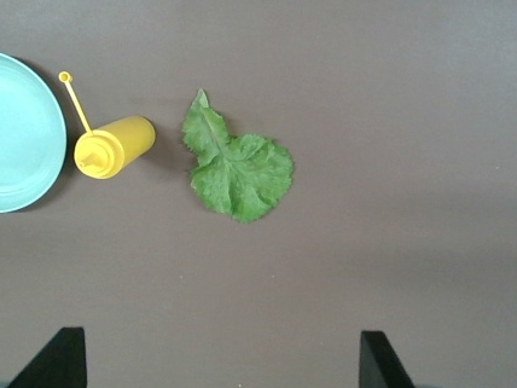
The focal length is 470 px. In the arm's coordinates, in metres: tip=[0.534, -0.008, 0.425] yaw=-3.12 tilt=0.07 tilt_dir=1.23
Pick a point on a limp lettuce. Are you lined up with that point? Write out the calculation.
Limp lettuce: pixel (238, 166)
Spot straight below the gripper: (253, 160)
Error right in the picture ≈ -0.019 m
Error up in the picture ≈ -0.007 m
Picture right, in the arm's axes = (cos(yaw), sin(yaw)) = (cos(-3.12), sin(-3.12)) = (-1.000, -0.022)
Picture up, in the arm's axes = (-sin(yaw), cos(yaw)) = (0.022, -1.000)
Move = error right × picture right + error up × picture up = -0.019 × (-1.000, -0.022) + (-0.007) × (0.022, -1.000) = (0.019, 0.007) m
Goal = tip + move = (0.534, -0.008) + (0.019, 0.007) = (0.553, -0.001) m
Distance to move = √(0.019² + 0.007²) = 0.02025 m
Lined up (within 0.02 m)? 0.02025 ≥ 0.02, so no
